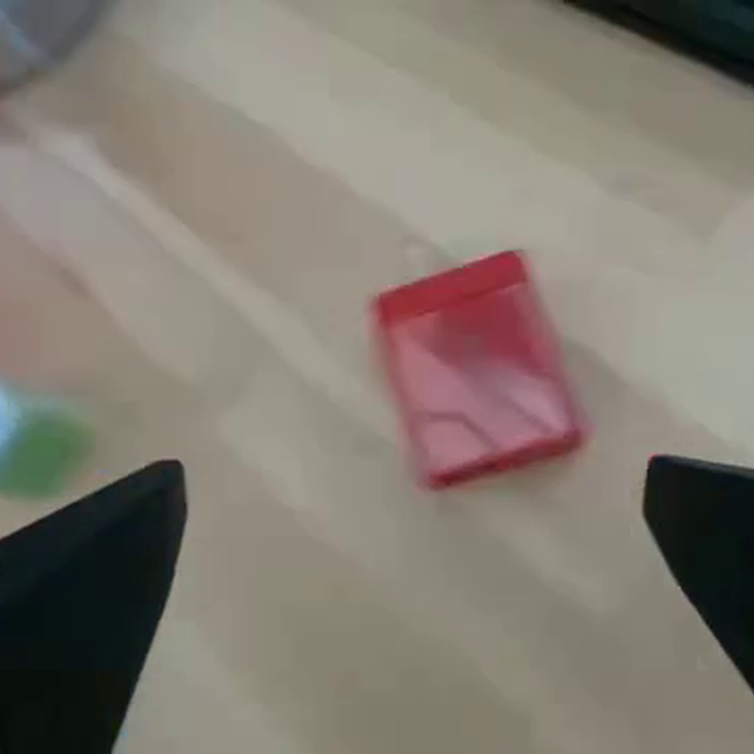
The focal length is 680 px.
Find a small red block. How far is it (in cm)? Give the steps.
Position in the image: (478, 367)
Edges: (395, 398), (554, 345)
Size in the image = √((554 − 395)² + (398 − 345)²) = 168 px
Physical size ≈ 4.4 cm
Depth = focal length × physical size ÷ size in the image = 680 × 4.4 ÷ 168 = 17.8 cm
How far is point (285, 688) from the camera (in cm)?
19.9
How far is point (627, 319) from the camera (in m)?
0.202
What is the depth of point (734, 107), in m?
0.210
